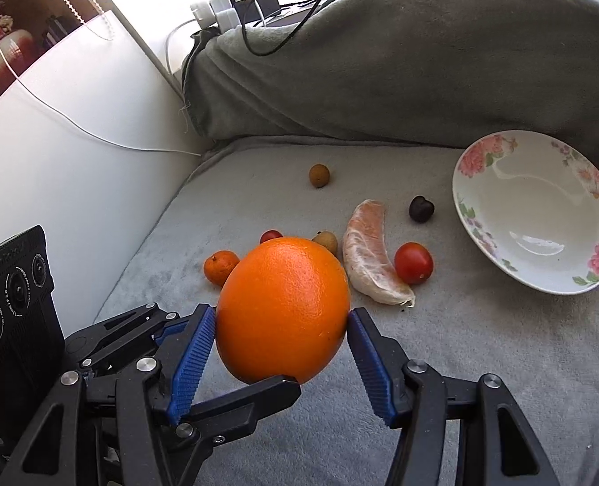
### Please tell me the depth of the spot at (292, 291) as seen from the camera. No need to be exact. Tell me briefly.
Depth: 11 centimeters.

### Where along the depth axis is the grey blanket at (476, 360), counting from the camera? No need to be exact. Tell me briefly.
15 centimeters.

### Please give distance of the spot at (292, 291) from the grey blanket at (476, 360). No need to be exact. Tell me briefly.
Approximately 15 centimeters.

### How far is the spot at (291, 244) from me, looking through this camera? No need to be exact. Tell me briefly.
Estimated at 13 centimeters.

